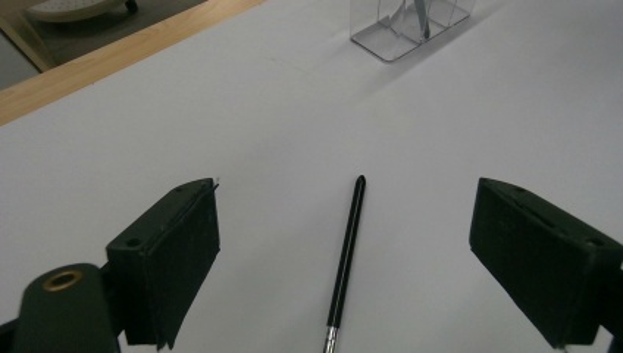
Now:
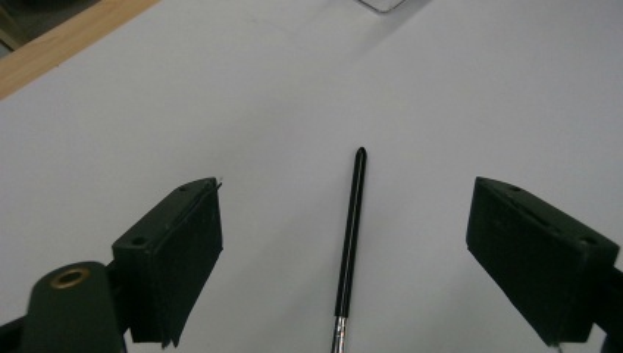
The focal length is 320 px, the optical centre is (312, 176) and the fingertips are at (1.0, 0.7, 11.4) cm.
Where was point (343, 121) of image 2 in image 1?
[345, 151]
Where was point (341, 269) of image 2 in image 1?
[336, 282]
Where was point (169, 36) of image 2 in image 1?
[194, 66]
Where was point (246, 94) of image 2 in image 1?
[257, 122]
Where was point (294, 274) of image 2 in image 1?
[291, 284]
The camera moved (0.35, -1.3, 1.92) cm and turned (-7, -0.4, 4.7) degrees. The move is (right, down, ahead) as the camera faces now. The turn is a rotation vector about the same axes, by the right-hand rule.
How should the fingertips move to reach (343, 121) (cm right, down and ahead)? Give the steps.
Same point in image 1: (345, 151)
Lens distortion: small
Corrected for the turn = (345, 151) rotated by (7, 0.4, -4.7) degrees = (344, 108)
Parallax in y = 108 - 121 = -13 px
Pixels from centre = 108 - 176 = -68 px
Depth = (focal length × move down - pixels from centre × move ahead) / parallax = (320 × (-1.3) - (-68) × 1.92) / (-13) = (-416 - (-130.56)) / (-13) = -285.44 / (-13) = 22.0 cm
Right of the camera = (x - centre x) × depth / focal length = (343 - 312) × 22.0 / 320 = 2.1 cm
Down from the camera = (y - centre y) × depth / focal length = (121 - 176) × 22.0 / 320 = -3.8 cm
From the fingertips = (right, down, depth) - fingertips = (2.1, -3.8, 22.0) - (1.0, 0.7, 11.4) = (1.1, -4.5, 10.6) cm
If I closed now, would that point be between the fingertips? no
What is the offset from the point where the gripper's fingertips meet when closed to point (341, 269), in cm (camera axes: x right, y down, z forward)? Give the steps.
Same point in image 1: (336, 282)
Lens distortion: small
Corrected for the turn = (336, 282) rotated by (7, 0.4, -4.7) degrees = (344, 238)
Parallax in y = 238 - 269 = -31 px
Pixels from centre = 238 - 176 = 62 px
Depth = (focal length × move down - pixels from centre × move ahead) / parallax = (320 × (-1.3) - 62 × 1.92) / (-31) = (-416 - 119.04) / (-31) = -535.04 / (-31) = 17.3 cm
Right of the camera = (x - centre x) × depth / focal length = (341 - 312) × 17.3 / 320 = 1.6 cm
Down from the camera = (y - centre y) × depth / focal length = (269 - 176) × 17.3 / 320 = 5.0 cm
From the fingertips = (right, down, depth) - fingertips = (1.6, 5.0, 17.3) - (1.0, 0.7, 11.4) = (0.6, 4.3, 5.9) cm
If I closed now, would that point be between the fingertips? no
